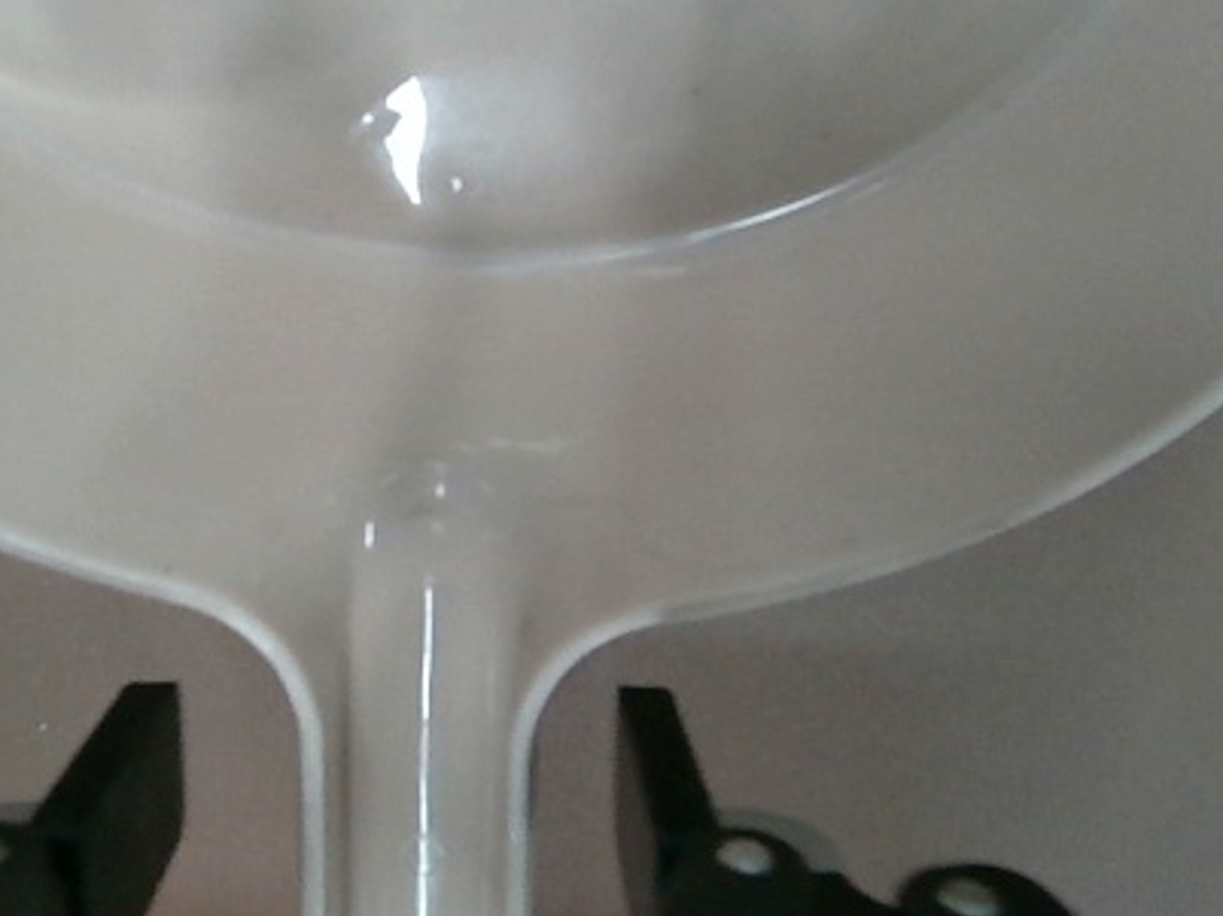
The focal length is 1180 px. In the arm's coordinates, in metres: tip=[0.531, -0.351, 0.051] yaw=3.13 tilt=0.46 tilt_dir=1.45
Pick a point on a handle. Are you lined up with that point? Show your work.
Handle: pixel (418, 817)
Spot straight below the gripper: (395, 787)
Gap right in the image ≈ 0.006 m
Gap up in the image ≈ 0.015 m (measured parallel to the ground, though from here the point appears below the landing spot)
Image right, in the arm's axes = (cos(yaw), sin(yaw)) = (cos(3.13), sin(3.13)) = (-1.000, 0.012)
Image up, in the arm's axes = (-sin(yaw), cos(yaw)) = (-0.012, -1.000)
Move = gap right × image right + gap up × image up = 0.006 × (-1.000, 0.012) + 0.015 × (-0.012, -1.000) = (-0.006, -0.015) m
Target = tip + move = (0.531, -0.351) + (-0.006, -0.015) = (0.525, -0.366) m
Distance to move = √((-0.006)² + (-0.015)²) = 0.016 m
Lined up (within 0.02 m)? 0.016 < 0.02, so yes
